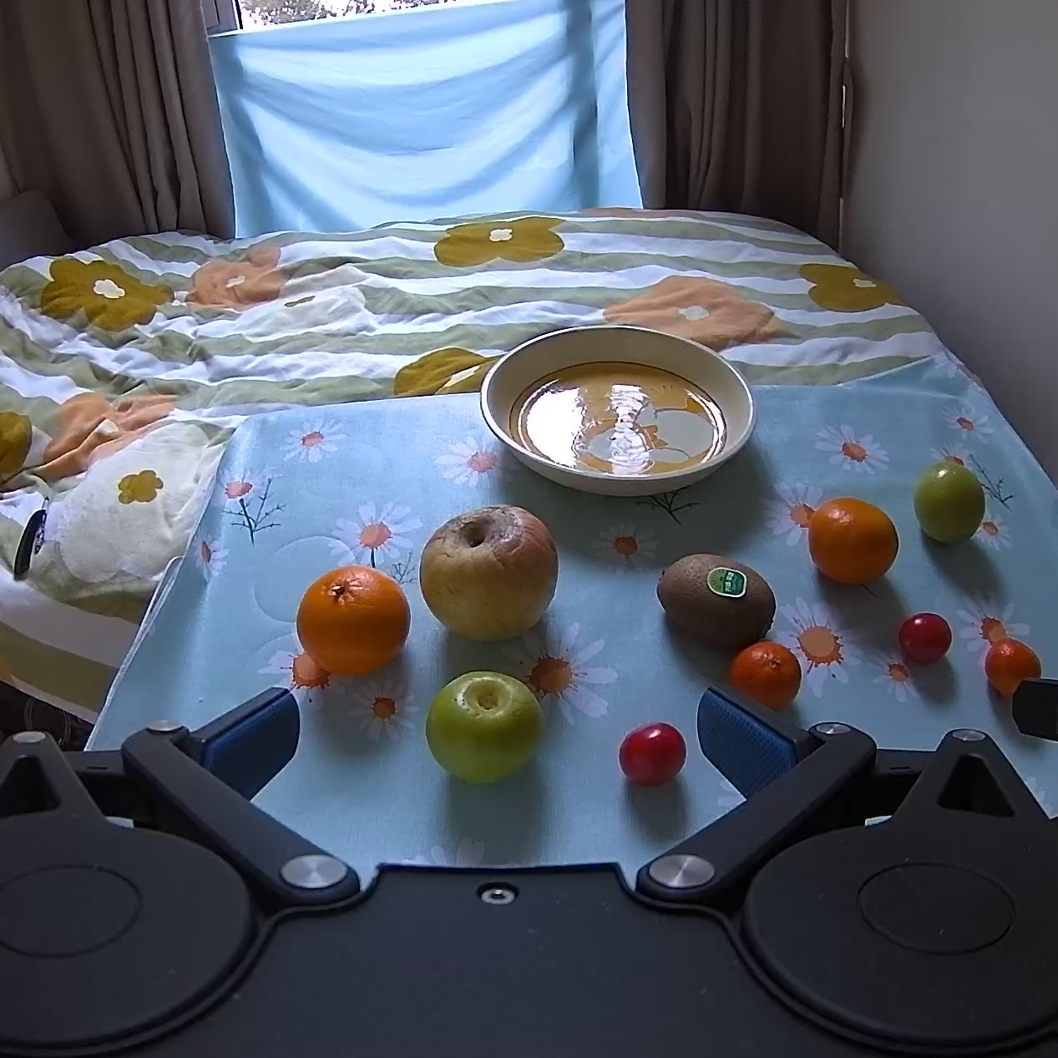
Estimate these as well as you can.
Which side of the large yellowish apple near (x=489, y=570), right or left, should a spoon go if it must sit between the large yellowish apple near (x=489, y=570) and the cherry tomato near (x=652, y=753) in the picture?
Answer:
right
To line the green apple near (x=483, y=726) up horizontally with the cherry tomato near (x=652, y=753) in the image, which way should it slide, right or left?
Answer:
right
